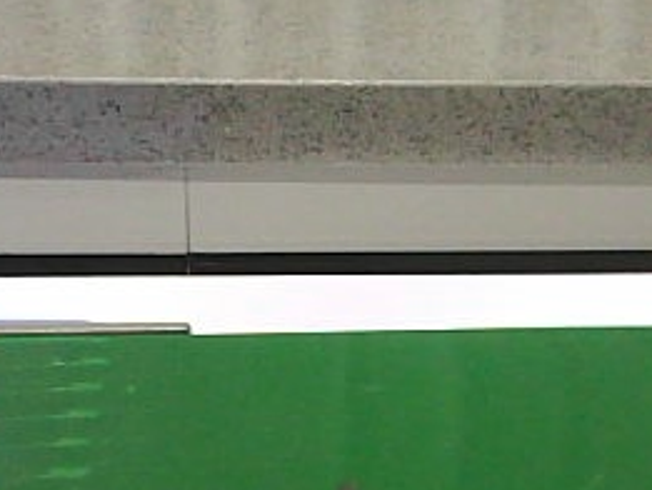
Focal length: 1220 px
point column 188, row 311 depth value: 545 mm
point column 570, row 253 observed depth: 604 mm
distance from camera to point column 321, row 126: 558 mm
sensor-to-point column 43, row 101 distance: 549 mm
